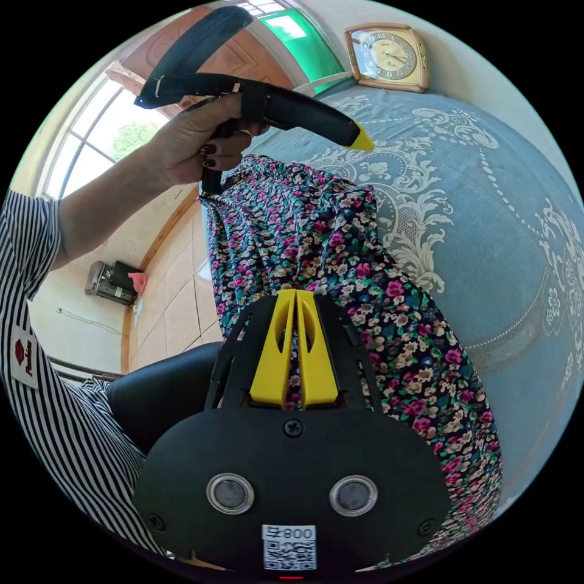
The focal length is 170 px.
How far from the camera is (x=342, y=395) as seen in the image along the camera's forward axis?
62mm

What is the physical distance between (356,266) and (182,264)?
195.8 cm

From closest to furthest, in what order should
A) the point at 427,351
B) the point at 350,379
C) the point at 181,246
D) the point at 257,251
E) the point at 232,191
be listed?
the point at 350,379, the point at 427,351, the point at 257,251, the point at 232,191, the point at 181,246

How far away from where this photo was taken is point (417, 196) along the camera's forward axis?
0.171 m

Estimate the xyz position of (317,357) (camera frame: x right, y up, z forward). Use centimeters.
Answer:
(1.1, -2.6, 7.5)

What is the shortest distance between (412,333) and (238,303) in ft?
0.637

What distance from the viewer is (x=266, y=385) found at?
64mm

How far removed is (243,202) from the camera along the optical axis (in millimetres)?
321

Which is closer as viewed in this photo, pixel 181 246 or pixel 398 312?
pixel 398 312

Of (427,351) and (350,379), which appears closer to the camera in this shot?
(350,379)

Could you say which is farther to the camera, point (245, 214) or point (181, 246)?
point (181, 246)

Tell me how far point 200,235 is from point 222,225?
159.0cm

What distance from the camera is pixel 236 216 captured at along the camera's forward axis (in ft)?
1.004

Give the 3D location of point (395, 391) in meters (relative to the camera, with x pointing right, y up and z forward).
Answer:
(0.092, -0.082, 0.126)

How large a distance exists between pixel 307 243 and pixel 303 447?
183 millimetres

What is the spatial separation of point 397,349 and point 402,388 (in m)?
0.037

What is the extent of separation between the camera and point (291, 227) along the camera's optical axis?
0.747 feet

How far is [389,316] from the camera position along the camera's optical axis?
5.41 inches

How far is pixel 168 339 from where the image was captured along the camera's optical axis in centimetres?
138.3

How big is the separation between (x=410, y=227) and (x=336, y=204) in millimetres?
96

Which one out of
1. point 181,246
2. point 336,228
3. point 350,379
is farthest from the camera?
point 181,246

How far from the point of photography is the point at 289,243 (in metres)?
0.222

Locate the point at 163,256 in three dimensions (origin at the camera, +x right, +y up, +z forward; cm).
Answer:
(-190.7, 64.3, 207.6)
